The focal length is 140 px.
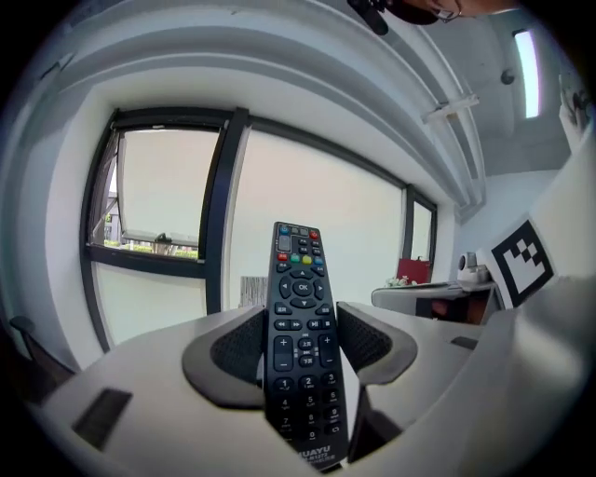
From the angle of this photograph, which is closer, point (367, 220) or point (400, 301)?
point (400, 301)

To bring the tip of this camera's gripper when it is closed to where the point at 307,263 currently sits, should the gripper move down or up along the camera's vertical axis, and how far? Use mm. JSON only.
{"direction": "up", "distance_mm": 34}

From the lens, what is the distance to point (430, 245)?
5.270 ft

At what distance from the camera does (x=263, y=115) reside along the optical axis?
65.7 centimetres

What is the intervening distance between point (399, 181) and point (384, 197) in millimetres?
307

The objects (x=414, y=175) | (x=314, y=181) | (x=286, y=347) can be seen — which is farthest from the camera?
(x=414, y=175)

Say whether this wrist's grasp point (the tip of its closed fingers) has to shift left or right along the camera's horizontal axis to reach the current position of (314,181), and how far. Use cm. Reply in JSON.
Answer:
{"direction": "right", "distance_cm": 8.8}

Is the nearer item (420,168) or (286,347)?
(286,347)

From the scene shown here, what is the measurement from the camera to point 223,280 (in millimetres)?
646

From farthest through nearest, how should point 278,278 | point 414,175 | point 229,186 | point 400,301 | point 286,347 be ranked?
point 414,175 > point 229,186 > point 400,301 > point 278,278 > point 286,347

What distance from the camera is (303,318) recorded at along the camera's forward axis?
3.21 inches

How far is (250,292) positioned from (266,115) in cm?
92.2

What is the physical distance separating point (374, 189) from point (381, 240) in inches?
17.98

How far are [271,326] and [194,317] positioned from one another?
90.8 centimetres

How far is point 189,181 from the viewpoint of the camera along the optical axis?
66.1 centimetres

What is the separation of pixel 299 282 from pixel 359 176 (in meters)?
1.182

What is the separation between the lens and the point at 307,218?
874 millimetres

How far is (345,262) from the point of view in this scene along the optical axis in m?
1.004

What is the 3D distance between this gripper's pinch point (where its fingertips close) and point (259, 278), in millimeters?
309

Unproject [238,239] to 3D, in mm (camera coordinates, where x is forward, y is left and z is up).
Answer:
(724, 328, -12)

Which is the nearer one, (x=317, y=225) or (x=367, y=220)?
(x=317, y=225)

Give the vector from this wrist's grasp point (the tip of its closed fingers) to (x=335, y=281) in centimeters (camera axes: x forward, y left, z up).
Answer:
(86.4, -25.2, -26.6)

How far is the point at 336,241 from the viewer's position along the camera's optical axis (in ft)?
3.157

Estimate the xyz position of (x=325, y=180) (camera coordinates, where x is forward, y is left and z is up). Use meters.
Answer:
(0.914, -0.176, 0.394)

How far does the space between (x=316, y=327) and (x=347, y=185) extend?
1070 millimetres

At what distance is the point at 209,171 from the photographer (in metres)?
0.587

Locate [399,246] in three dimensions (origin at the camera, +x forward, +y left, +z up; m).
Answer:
(1.289, -1.048, -0.091)
